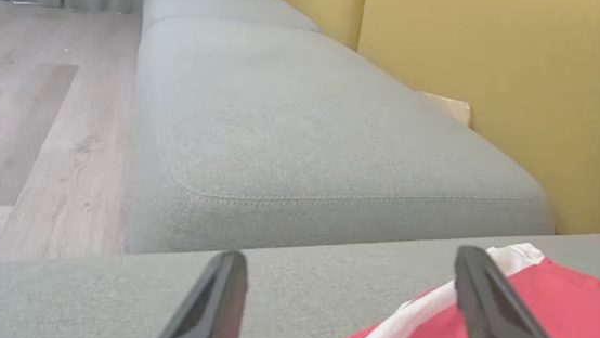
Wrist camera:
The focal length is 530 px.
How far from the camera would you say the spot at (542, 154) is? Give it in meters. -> 0.825
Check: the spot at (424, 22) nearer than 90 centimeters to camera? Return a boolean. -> False
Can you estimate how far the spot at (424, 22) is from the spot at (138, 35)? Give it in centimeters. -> 204.7
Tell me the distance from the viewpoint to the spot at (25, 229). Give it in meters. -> 1.093
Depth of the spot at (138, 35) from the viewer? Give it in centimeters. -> 292.6
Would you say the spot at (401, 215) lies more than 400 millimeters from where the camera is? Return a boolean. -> True
